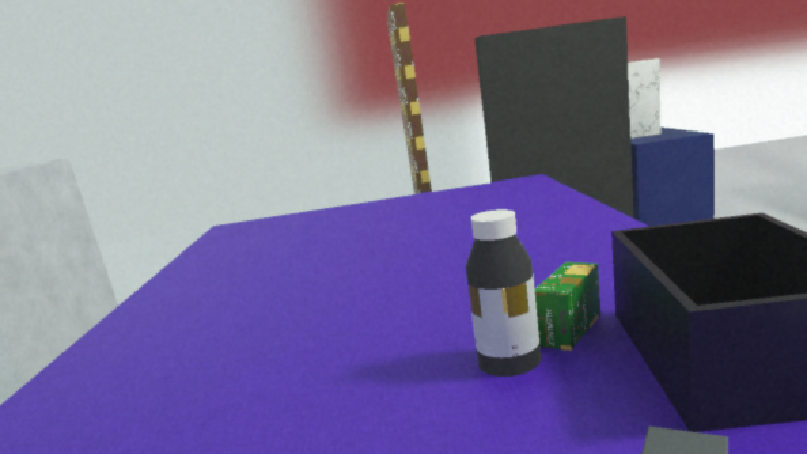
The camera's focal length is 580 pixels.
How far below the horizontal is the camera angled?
about 13 degrees
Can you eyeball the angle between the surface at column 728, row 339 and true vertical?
about 0 degrees
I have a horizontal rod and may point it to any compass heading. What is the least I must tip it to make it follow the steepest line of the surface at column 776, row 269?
about 90 degrees
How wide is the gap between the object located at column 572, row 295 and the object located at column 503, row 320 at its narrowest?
about 0.006 m
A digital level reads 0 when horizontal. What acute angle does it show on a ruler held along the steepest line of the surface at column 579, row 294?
about 89 degrees
